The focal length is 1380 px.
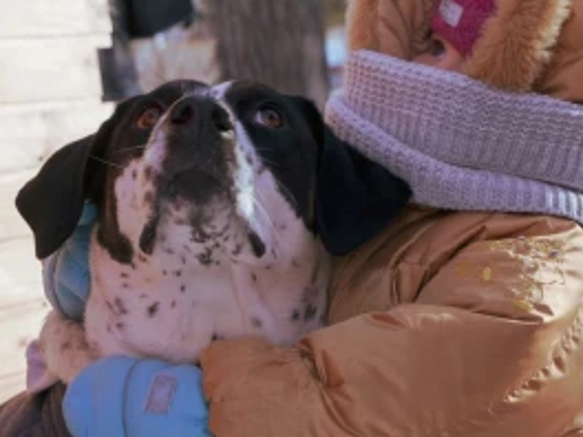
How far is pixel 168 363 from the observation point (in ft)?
6.98

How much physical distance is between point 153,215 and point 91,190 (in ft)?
0.77

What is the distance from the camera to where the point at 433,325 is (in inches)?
75.4

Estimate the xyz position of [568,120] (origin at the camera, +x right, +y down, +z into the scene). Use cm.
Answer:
(43, -15, 214)

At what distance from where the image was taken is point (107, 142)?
232cm

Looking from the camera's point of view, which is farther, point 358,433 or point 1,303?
point 1,303

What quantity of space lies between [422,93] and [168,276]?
19.6 inches

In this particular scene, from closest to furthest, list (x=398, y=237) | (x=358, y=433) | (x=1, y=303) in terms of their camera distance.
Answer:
(x=358, y=433) → (x=398, y=237) → (x=1, y=303)

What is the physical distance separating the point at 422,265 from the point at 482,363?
0.25 m

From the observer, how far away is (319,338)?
197cm

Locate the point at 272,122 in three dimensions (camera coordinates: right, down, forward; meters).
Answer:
(-0.03, -0.16, 2.25)

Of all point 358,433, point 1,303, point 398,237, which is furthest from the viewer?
point 1,303

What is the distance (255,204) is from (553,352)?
51cm

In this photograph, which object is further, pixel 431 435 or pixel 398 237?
pixel 398 237

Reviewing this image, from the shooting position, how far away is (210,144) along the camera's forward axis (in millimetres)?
2107

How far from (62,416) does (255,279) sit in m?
0.37

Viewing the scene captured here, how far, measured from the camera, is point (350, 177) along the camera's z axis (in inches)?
86.0

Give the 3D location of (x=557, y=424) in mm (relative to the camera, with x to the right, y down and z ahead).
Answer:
(389, 302, 2021)

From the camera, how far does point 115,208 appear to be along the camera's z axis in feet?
7.31

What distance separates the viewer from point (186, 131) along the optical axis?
2.11 meters

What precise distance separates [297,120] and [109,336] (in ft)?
1.53

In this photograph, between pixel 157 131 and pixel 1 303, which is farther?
pixel 1 303

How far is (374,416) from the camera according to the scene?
1.89 m
